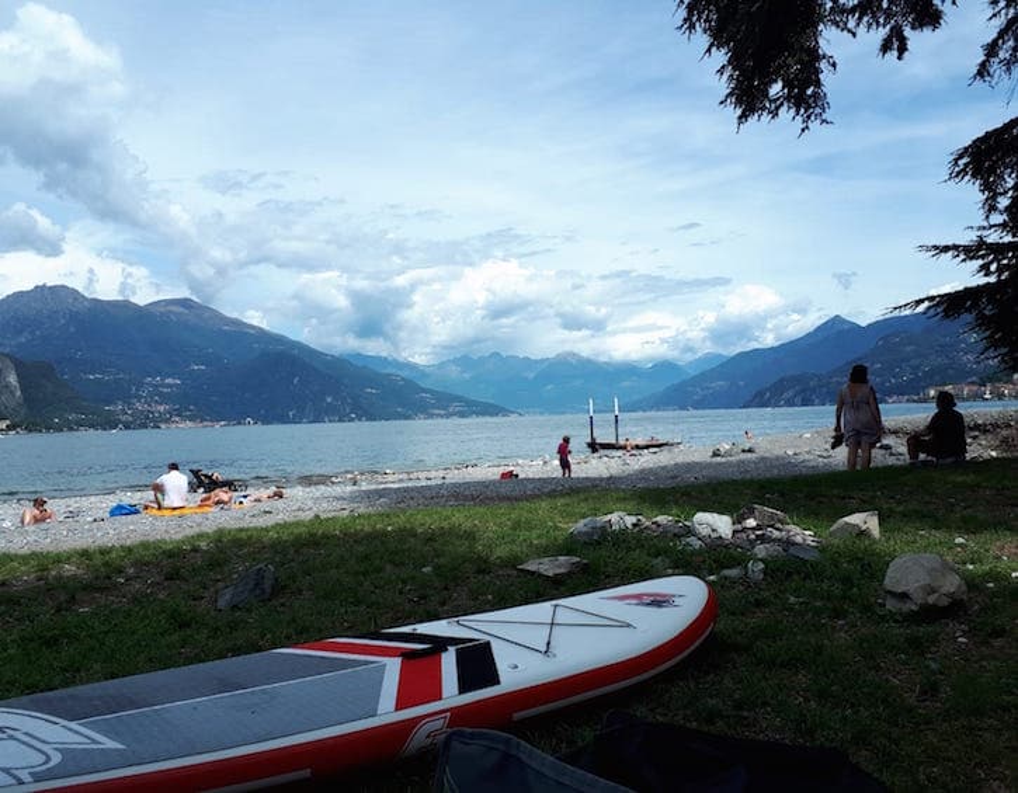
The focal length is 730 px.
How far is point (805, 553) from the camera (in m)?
7.83
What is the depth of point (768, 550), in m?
8.04
